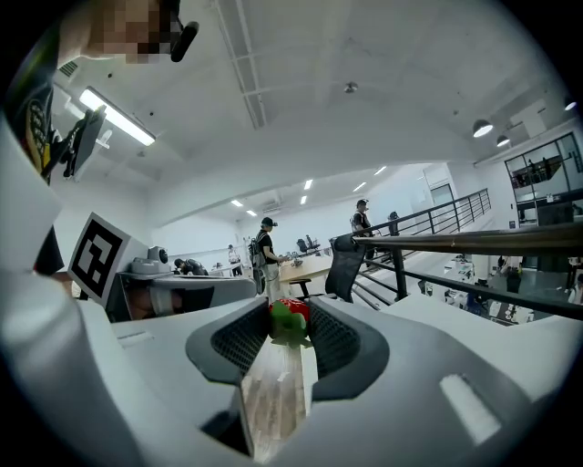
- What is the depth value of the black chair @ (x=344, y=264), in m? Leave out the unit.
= 1.241
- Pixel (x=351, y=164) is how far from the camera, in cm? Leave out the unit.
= 228.0
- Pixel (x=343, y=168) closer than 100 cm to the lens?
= no
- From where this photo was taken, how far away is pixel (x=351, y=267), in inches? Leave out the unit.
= 44.5
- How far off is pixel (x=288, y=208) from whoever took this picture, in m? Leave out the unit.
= 5.066
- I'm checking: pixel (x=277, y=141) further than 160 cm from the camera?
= yes
